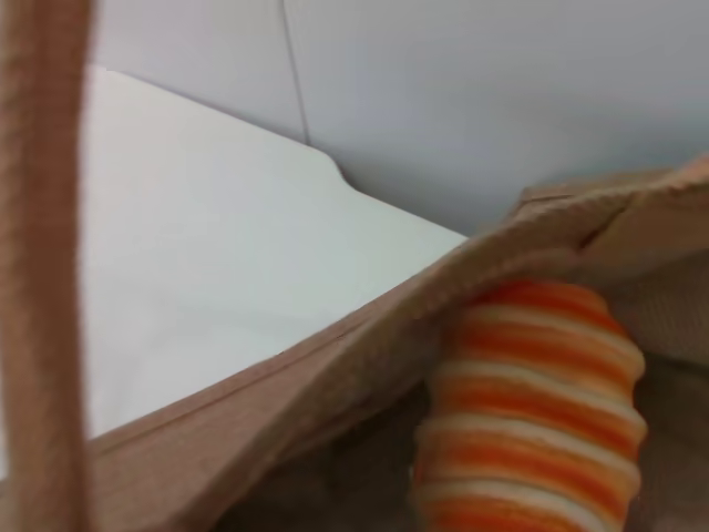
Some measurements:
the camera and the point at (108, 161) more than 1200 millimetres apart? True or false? False
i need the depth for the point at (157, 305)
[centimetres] The point at (157, 305) appears at a camera distance of 41.8 centimetres.
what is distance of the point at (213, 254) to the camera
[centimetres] The point at (213, 254) has a depth from the camera of 44.6 centimetres.
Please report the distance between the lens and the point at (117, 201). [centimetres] The point at (117, 201) sits 49.6 centimetres from the camera.
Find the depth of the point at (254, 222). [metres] From the viewpoint of this photo, the point at (254, 222) is 0.464 metres away.
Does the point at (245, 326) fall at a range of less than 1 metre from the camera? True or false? True
